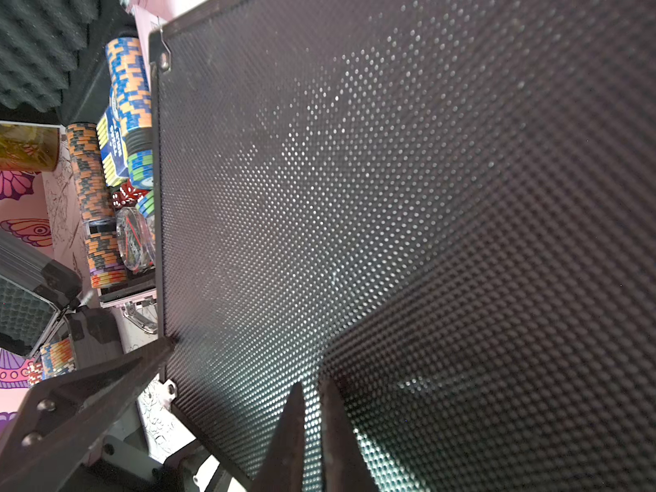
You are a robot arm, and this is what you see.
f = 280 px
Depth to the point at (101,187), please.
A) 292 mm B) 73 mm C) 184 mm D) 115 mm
A)
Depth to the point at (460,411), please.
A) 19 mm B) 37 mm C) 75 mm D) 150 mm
C)
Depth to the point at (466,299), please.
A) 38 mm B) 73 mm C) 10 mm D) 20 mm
B)
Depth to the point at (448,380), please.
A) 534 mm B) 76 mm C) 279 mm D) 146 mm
B)
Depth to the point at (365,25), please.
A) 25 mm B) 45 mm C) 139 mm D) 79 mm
D)
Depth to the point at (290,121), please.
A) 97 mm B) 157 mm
A)
